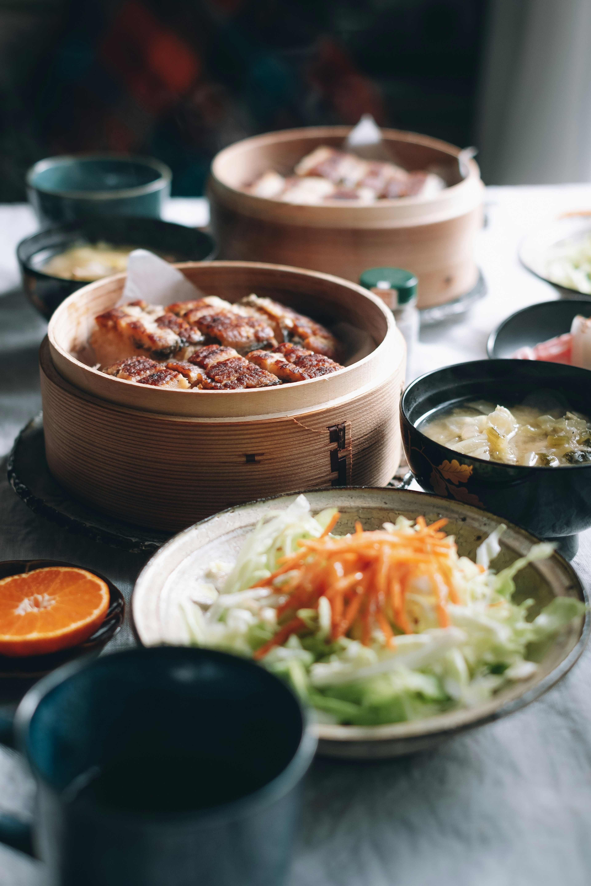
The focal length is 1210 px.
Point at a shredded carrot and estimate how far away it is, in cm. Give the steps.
Location: (366, 580)
Opposite edges: (252, 586), (455, 559)
Size in the image = sqrt((455 - 252)^2 + (586 - 559)^2) = 205 px
Physical size: about 8.5 cm
Depth = focal length * physical size / size in the image = 1210 * 8.5 / 205 = 50.2 cm
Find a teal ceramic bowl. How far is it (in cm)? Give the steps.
Location: (97, 187)
Opposite edges: (27, 189), (168, 183)
Size in the image = sqrt((168 - 27)^2 + (189 - 183)^2) = 141 px
Physical size: about 11.0 cm
Depth = focal length * physical size / size in the image = 1210 * 11.0 / 141 = 94.4 cm
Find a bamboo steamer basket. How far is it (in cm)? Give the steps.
Location: (221, 426)
Opposite edges: (45, 434), (401, 386)
Size in the image = sqrt((401 - 45)^2 + (434 - 386)^2) = 359 px
Physical size: about 17.8 cm
Depth = focal length * physical size / size in the image = 1210 * 17.8 / 359 = 60.0 cm
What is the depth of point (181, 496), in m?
0.59
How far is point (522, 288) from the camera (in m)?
0.91
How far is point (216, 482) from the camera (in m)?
0.59
